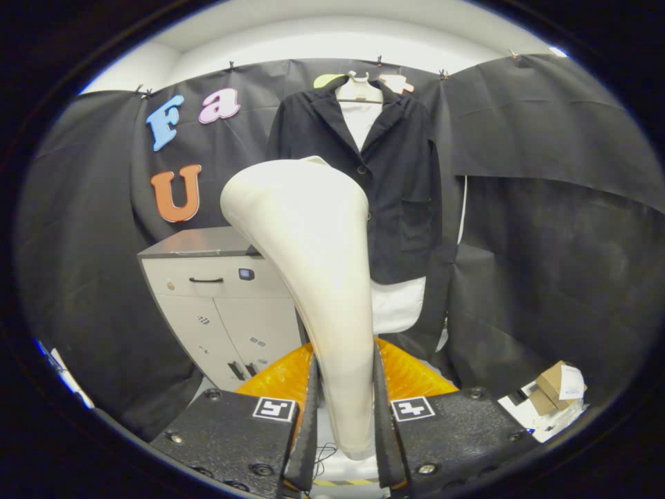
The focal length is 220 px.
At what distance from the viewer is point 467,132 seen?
0.771 m

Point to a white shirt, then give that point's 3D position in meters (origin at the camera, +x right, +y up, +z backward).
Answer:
(395, 304), at (0.167, -0.170, -0.568)

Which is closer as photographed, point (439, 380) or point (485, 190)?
point (439, 380)

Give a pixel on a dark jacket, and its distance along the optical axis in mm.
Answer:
(385, 173), 512 mm

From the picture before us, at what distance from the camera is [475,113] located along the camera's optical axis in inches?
26.16

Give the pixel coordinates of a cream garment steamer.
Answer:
(315, 277)

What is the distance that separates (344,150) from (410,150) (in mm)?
173

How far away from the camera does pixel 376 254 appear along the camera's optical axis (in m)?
0.544

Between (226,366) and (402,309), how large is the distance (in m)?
0.718

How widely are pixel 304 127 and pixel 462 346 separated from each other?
1.423 metres

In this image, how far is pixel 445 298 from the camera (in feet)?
3.813

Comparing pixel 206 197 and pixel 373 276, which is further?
pixel 206 197

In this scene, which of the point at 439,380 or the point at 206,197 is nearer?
the point at 439,380

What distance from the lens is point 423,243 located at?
54.6 centimetres

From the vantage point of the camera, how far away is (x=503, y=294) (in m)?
0.790

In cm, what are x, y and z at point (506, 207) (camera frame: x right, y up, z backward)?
(74.1, 21.4, -72.9)

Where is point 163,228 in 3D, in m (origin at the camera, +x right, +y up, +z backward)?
(-0.848, 0.123, -0.863)

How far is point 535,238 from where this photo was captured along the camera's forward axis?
574mm

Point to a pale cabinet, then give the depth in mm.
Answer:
[219, 298], 587 mm

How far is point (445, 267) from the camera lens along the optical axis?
111.9cm

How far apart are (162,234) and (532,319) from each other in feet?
5.742
